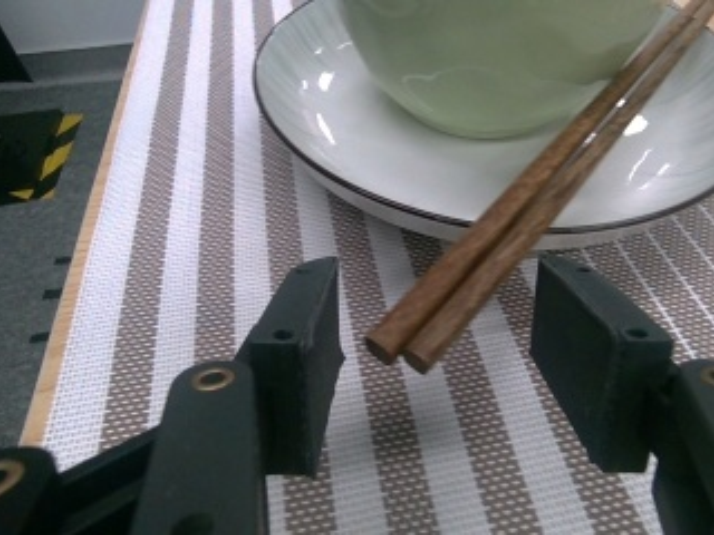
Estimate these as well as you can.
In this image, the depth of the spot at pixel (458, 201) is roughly 0.165 m.
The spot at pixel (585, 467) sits 0.114 m from the camera.
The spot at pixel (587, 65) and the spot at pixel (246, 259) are 0.123 m apart.
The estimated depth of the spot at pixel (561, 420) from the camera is 0.122 m.
